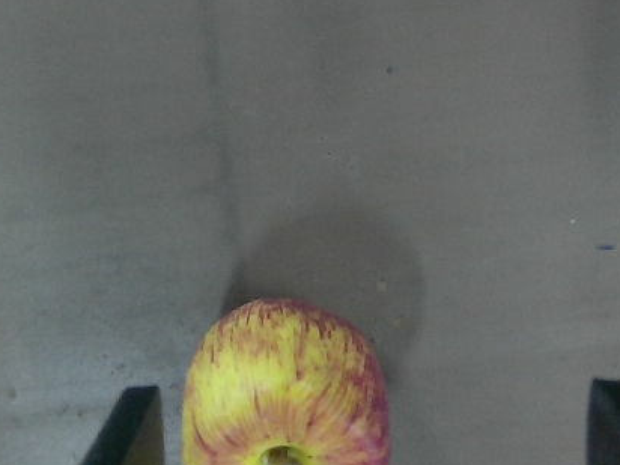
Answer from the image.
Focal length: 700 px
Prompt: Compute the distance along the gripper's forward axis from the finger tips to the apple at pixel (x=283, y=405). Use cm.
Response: 2.9

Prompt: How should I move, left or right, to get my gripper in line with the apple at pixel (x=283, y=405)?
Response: left

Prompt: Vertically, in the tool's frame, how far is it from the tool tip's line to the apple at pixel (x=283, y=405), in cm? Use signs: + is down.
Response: 1.5

